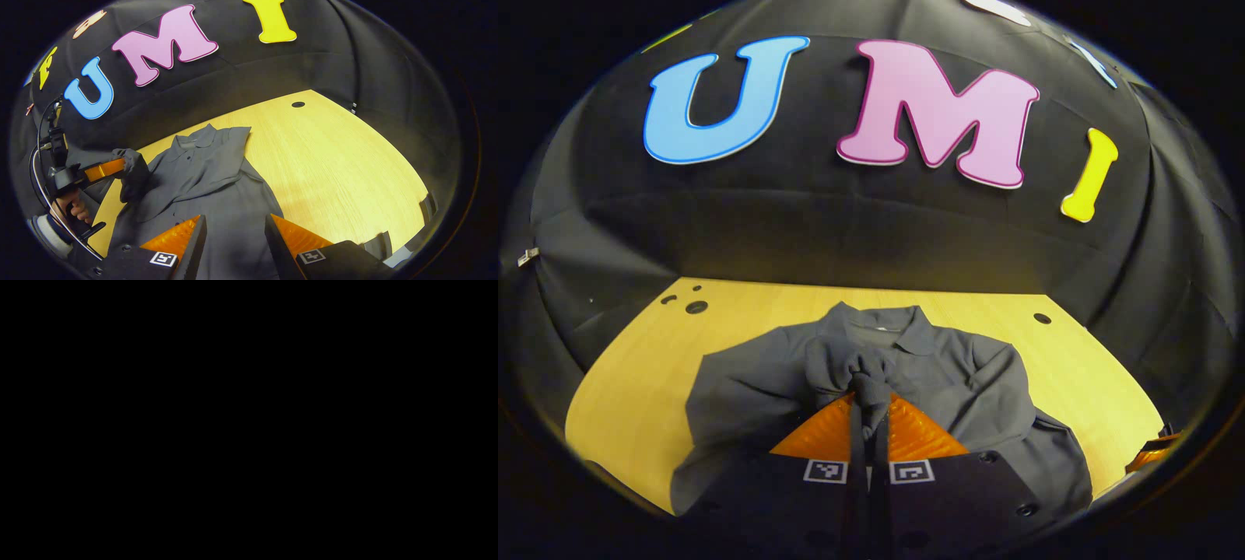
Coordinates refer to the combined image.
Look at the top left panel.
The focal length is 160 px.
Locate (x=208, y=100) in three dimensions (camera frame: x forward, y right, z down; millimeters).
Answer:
(611, -169, -195)

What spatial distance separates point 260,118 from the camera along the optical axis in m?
0.57

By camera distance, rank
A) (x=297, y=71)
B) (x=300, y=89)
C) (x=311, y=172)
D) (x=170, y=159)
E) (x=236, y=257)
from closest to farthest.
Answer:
(x=236, y=257) → (x=311, y=172) → (x=170, y=159) → (x=297, y=71) → (x=300, y=89)

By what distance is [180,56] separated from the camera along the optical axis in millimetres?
429

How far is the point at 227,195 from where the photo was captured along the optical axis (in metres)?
0.31

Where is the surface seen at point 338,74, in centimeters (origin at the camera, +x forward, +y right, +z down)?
(62.0, 47.7, -39.8)

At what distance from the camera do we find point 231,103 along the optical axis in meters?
0.66

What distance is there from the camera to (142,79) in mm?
435

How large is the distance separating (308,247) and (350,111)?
2.807ft

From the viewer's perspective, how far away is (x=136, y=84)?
1.437 feet

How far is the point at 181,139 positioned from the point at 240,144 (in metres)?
0.32

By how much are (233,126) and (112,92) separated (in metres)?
0.56

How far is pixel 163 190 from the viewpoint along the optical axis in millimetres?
363

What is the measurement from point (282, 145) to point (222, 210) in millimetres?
251

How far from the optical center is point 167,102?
0.56 meters

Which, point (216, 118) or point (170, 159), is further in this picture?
point (216, 118)

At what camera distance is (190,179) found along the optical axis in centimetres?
36.4

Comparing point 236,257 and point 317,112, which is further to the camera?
point 317,112

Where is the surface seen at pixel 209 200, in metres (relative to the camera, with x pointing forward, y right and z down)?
(0.310, -0.088, 0.157)

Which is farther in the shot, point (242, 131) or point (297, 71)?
point (297, 71)

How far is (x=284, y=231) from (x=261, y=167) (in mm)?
269

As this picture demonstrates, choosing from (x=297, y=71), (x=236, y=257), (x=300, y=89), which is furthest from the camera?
(x=300, y=89)

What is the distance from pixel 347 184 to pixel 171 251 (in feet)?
1.04
